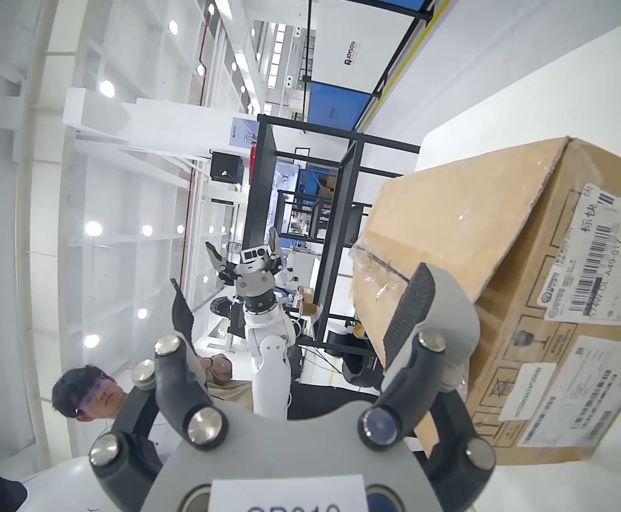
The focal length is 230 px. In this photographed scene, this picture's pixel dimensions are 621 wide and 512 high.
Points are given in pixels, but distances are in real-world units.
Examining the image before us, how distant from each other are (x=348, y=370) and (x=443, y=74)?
1962 millimetres

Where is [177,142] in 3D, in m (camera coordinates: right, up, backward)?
(-1.893, 1.660, -3.288)

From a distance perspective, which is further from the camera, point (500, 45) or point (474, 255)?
point (500, 45)

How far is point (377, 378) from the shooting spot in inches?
49.99

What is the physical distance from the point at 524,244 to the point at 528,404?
0.123 metres

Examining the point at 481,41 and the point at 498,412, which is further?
the point at 481,41

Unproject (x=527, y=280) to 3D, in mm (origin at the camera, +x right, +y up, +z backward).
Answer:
(134, -13, -137)

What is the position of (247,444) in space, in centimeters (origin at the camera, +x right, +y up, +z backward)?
(-1.4, -4.3, -5.4)

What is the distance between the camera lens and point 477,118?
1.368ft

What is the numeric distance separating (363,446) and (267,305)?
412 millimetres

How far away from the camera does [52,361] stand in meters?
3.000

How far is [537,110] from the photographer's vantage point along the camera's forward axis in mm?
291

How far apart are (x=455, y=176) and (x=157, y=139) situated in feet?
13.738

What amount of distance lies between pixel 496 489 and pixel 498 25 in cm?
177.0

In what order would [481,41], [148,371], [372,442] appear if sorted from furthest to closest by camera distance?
[481,41] → [148,371] → [372,442]

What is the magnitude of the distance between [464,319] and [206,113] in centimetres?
395.5

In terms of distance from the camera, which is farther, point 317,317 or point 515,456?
point 317,317

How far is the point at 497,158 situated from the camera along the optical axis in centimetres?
16.3

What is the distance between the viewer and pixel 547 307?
14.3 centimetres

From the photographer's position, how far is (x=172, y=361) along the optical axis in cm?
7.1

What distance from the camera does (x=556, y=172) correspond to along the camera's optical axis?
12.4 centimetres

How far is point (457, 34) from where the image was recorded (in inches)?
52.12

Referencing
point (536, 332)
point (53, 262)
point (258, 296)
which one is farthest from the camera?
point (53, 262)
